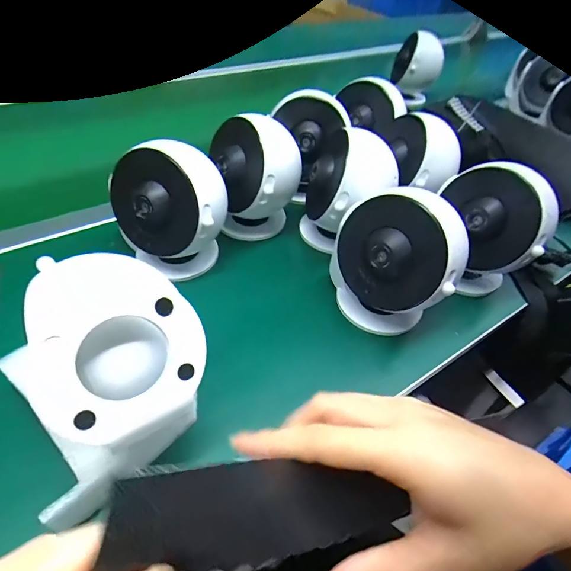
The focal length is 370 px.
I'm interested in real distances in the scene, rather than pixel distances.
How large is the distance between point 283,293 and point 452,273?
7.23 inches

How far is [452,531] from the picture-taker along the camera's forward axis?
0.14 metres

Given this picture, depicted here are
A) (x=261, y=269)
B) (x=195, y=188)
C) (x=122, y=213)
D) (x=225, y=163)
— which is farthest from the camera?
(x=261, y=269)

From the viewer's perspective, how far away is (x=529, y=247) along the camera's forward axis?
1.105 feet

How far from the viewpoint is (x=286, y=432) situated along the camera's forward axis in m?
0.17

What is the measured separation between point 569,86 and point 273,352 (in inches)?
24.54

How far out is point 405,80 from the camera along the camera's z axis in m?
0.74

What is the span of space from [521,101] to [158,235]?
775 millimetres

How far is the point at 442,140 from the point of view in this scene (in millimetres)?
408

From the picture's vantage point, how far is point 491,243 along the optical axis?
35.2 cm

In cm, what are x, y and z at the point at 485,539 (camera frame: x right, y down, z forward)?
(7.3, 9.3, 13.6)

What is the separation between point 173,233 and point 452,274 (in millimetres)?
244

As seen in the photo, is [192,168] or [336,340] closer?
[192,168]

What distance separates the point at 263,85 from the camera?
90.4 centimetres

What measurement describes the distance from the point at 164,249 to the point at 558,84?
71.9 cm

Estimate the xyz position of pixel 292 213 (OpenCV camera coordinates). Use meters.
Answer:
(0.009, -0.090, 0.466)

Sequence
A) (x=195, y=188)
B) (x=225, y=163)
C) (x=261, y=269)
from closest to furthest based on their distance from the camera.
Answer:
(x=195, y=188) < (x=225, y=163) < (x=261, y=269)

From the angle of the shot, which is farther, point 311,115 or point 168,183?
point 311,115

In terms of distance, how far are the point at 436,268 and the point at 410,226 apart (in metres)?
0.04

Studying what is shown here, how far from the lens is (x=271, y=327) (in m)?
0.42

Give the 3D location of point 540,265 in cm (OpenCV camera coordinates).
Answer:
(29.7, -2.4, 43.2)

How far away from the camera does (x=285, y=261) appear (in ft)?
1.40
